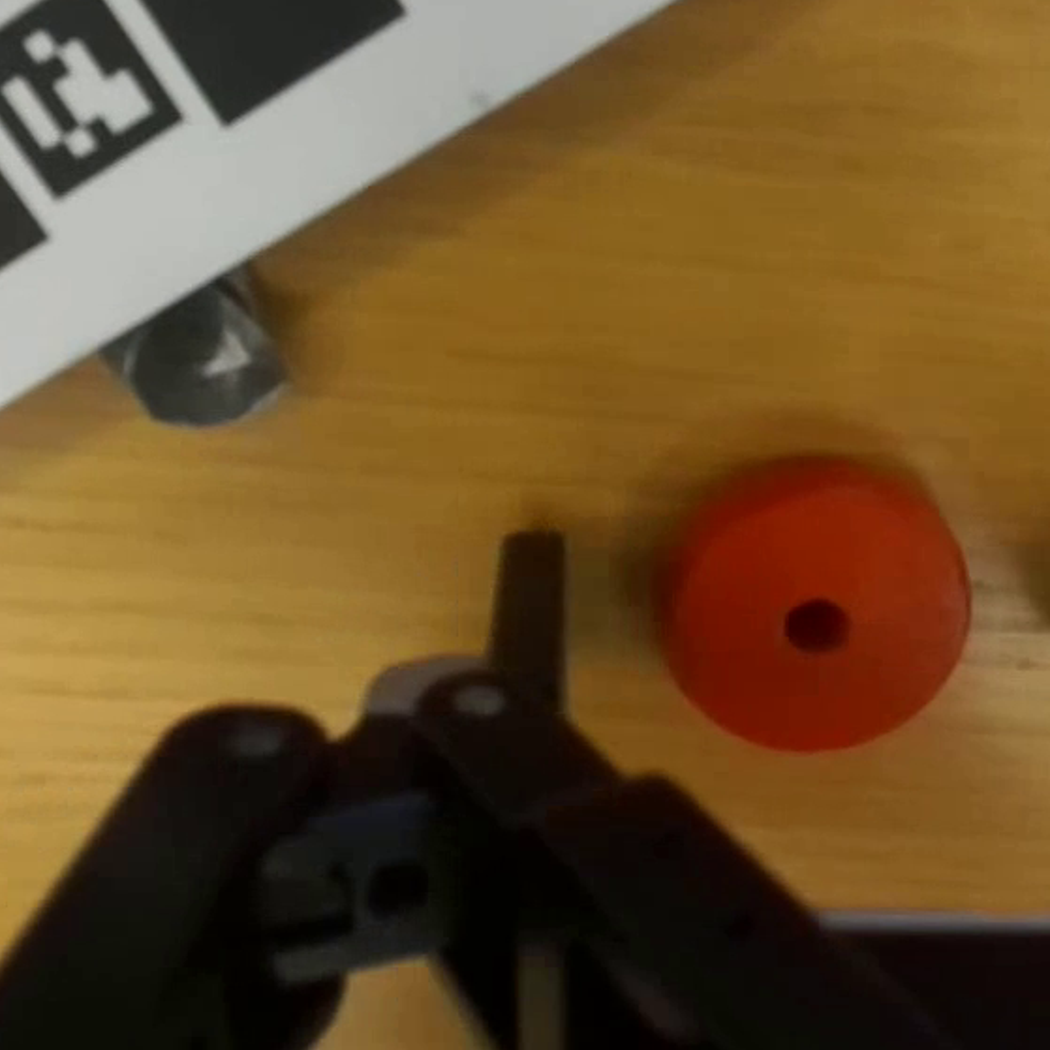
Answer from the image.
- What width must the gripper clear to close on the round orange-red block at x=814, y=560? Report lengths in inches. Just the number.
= 1.4
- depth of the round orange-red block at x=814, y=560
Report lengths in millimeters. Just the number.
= 157
